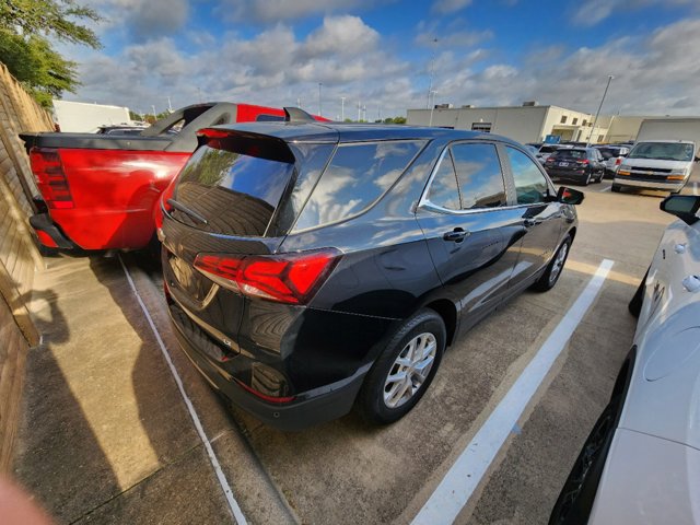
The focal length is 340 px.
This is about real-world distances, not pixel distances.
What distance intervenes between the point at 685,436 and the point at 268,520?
1.67 meters

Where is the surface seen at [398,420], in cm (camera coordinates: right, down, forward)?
(31, 101, 217)

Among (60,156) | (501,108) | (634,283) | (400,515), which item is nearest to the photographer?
(400,515)

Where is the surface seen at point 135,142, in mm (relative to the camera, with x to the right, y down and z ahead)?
(-2092, -1166, 3305)

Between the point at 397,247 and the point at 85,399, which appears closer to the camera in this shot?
the point at 397,247

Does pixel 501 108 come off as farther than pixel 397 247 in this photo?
Yes

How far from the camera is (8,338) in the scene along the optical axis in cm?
227

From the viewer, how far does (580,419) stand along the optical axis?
2.25 metres

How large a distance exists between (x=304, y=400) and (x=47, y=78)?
31.0m

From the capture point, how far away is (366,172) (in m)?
1.70

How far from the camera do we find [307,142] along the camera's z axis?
1.57 metres

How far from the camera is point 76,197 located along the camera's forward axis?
314 cm

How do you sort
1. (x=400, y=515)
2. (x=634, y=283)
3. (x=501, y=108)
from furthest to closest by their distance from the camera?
(x=501, y=108) > (x=634, y=283) > (x=400, y=515)

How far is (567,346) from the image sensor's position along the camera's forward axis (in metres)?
3.05

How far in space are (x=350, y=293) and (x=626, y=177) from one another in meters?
15.0

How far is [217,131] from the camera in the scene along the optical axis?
6.58ft

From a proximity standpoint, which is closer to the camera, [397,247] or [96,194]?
[397,247]

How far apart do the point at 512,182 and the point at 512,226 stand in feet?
1.34

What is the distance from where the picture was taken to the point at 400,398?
2.11 metres

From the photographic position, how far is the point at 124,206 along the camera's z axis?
3348 millimetres

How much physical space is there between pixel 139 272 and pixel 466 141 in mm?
3836

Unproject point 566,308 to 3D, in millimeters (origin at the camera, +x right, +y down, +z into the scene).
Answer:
(2371, 510, 3727)

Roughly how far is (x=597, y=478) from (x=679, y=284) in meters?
1.44
